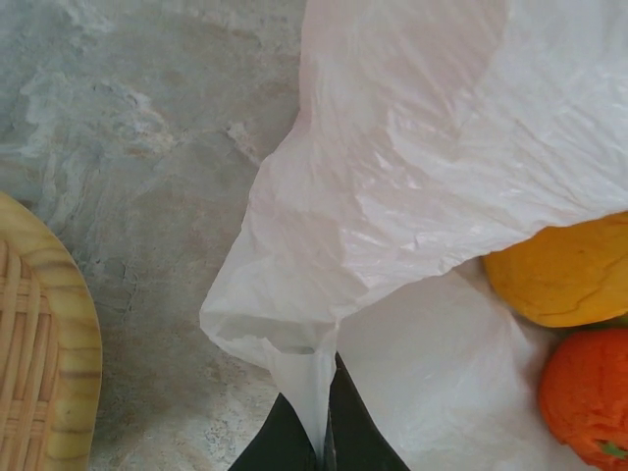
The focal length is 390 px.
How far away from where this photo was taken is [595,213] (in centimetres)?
9.6

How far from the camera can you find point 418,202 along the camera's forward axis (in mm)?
98

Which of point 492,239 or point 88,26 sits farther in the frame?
point 88,26

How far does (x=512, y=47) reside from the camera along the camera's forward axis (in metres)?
0.076

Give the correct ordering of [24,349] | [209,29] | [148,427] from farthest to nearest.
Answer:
[209,29], [148,427], [24,349]

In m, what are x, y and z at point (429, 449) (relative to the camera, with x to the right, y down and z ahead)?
(0.049, 0.089, 0.159)

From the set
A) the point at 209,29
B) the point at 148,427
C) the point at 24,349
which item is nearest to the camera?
the point at 24,349

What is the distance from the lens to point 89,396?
0.345 ft

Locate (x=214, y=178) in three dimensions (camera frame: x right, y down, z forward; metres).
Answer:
(-0.039, -0.023, 0.151)

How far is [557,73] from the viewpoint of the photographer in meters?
0.078

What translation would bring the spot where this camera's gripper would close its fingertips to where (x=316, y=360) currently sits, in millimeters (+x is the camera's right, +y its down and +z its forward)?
(-1, -6, -11)

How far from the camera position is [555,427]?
0.547 ft

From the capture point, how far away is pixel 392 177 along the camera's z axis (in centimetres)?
9.6

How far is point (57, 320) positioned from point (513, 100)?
126mm

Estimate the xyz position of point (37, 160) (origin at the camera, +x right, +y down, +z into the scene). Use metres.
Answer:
(-0.094, -0.026, 0.130)

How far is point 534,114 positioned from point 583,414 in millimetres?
139

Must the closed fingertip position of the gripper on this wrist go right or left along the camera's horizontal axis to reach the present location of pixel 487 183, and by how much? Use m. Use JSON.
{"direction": "right", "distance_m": 0.041}

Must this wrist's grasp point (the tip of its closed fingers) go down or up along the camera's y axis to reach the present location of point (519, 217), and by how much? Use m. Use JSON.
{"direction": "up", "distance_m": 0.038}

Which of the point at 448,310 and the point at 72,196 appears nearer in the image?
the point at 72,196

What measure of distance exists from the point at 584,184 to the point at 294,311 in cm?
8.5

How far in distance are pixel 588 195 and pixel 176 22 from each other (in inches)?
6.29

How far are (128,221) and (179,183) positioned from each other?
23 millimetres

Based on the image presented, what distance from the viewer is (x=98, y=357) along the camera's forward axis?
107mm

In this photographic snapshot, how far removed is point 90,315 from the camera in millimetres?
108

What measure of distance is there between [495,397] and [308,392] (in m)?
0.137

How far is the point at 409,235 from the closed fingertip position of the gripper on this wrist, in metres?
0.042

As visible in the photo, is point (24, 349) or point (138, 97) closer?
point (24, 349)
